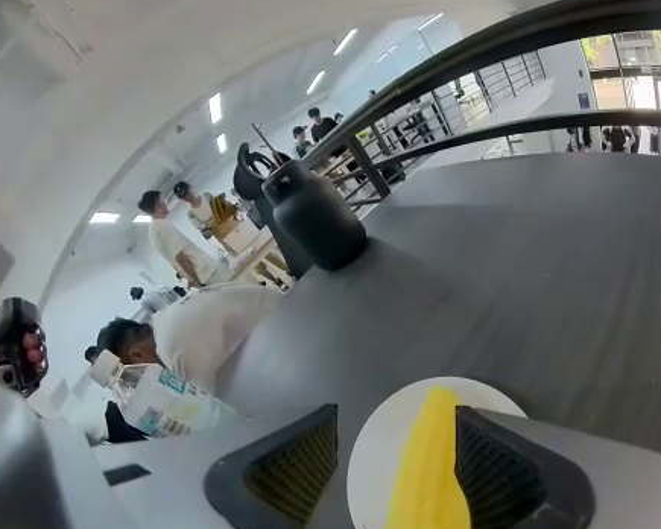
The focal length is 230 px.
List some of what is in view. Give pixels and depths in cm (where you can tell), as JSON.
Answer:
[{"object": "plate", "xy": [370, 478], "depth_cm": 12.3}, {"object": "corn cob", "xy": [427, 509]}, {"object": "dark bottle", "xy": [304, 213], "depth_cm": 41.5}, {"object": "water bottle", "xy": [164, 400]}]

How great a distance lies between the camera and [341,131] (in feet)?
3.096

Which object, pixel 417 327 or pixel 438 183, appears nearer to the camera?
pixel 417 327

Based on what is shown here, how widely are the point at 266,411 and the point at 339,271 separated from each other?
0.874ft

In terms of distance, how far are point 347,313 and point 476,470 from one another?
259mm

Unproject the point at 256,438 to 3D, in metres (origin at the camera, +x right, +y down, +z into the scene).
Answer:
(-0.030, 0.059, 0.069)

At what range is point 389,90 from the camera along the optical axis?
58.7 cm

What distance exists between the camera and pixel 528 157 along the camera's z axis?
29.8 centimetres

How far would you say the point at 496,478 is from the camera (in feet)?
0.158

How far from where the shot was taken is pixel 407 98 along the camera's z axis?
55.8 cm

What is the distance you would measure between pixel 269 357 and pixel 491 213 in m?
0.414

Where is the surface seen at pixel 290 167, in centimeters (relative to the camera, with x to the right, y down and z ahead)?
(-7.0, -16.3, 39.7)

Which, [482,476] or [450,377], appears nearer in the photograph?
[482,476]

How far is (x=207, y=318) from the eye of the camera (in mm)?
692

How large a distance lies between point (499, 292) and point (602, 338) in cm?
9.6

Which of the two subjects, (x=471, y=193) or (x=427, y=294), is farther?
(x=471, y=193)

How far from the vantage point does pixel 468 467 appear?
2.60 inches

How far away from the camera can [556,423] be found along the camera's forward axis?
7.0 centimetres
